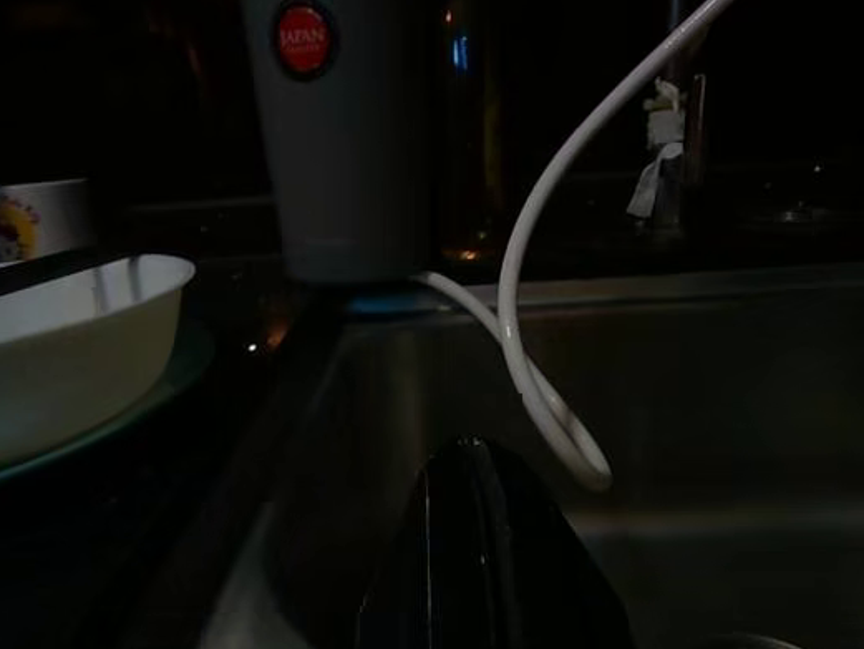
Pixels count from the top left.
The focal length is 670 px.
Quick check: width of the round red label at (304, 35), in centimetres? Approximately 3.5 cm.
